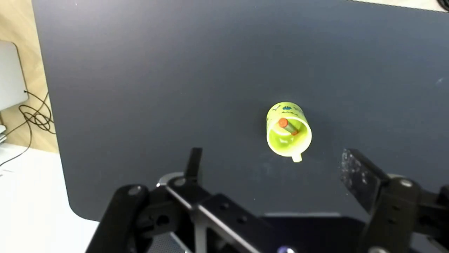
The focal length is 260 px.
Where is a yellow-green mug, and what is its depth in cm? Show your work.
Position in the image: (289, 143)
Edges: (277, 153), (299, 107)
Size in pixels = sqrt((299 - 277)^2 + (153 - 107)^2) = 51 px
True size: about 11.1 cm
Depth = focal length * true size / size in pixels = 260 * 11.1 / 51 = 56.6 cm
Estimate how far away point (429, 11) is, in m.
0.47
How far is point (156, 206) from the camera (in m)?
0.11
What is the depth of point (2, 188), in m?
1.48
